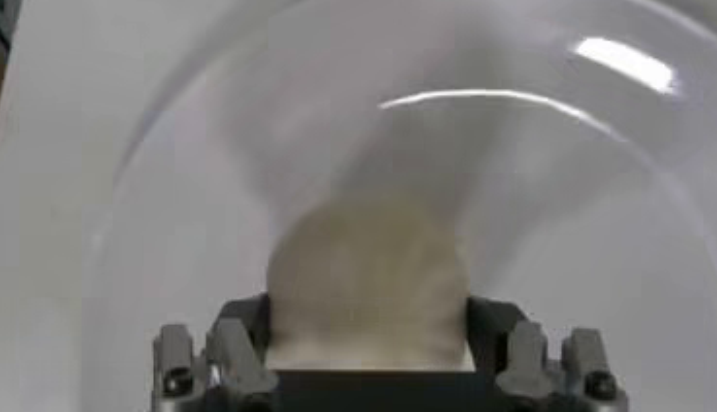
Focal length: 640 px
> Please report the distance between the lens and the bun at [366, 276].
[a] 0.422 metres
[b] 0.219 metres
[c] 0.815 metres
b
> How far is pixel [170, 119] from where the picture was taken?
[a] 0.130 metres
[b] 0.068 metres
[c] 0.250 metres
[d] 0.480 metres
c
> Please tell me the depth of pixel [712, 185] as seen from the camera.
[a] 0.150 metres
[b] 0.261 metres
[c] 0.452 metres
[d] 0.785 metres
b
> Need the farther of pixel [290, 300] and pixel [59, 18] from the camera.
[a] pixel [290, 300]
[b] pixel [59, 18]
b
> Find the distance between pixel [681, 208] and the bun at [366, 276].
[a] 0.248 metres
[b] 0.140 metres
b
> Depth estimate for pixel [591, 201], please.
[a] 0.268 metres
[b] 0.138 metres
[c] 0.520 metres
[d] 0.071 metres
a
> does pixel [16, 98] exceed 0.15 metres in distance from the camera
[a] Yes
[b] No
a
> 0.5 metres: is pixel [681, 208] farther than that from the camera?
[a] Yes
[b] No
b
